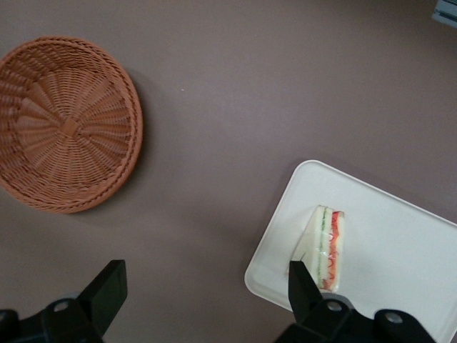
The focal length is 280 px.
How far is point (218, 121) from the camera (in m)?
0.494
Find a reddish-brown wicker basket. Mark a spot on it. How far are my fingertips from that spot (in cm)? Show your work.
Where the fingertips would meet: pixel (209, 264), depth ≈ 16.3 cm
Reddish-brown wicker basket: pixel (72, 121), depth ≈ 49.3 cm
Ahead = object depth − fingertip depth = 49.3 − 16.3 = 33.0 cm
Right of the fingertips ≈ -27.1 cm
Down from the fingertips ≈ -14.9 cm
Straight-line distance = √(ahead² + right² + down²) = √(33.0² + (-27.1)² + (-14.9)²) = 45.2 cm
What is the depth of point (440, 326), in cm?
48.7
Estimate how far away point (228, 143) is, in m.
0.495
